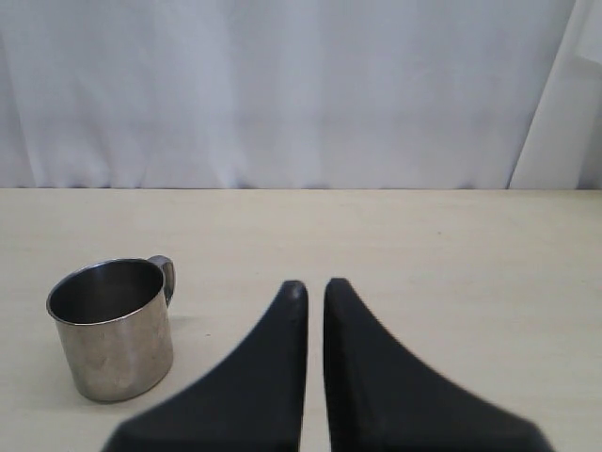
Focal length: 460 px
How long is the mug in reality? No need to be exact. 0.11 metres
